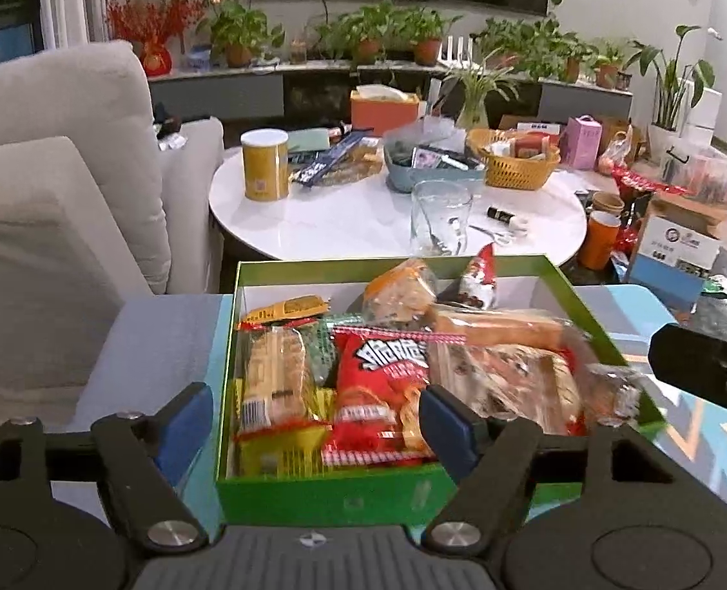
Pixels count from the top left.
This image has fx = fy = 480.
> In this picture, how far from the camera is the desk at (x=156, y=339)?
About 404 mm from the camera.
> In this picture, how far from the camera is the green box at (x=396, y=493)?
About 248 mm from the camera.
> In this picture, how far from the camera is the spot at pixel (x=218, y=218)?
About 811 mm from the camera.
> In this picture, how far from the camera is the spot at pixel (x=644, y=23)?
About 2286 mm from the camera.
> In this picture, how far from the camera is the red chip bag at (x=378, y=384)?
About 278 mm from the camera.
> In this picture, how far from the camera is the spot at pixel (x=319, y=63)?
About 2142 mm from the camera.
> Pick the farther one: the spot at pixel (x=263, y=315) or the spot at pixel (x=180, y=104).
The spot at pixel (x=180, y=104) is deeper.
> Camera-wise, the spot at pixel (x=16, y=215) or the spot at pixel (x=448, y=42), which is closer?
The spot at pixel (x=16, y=215), by the look of it.
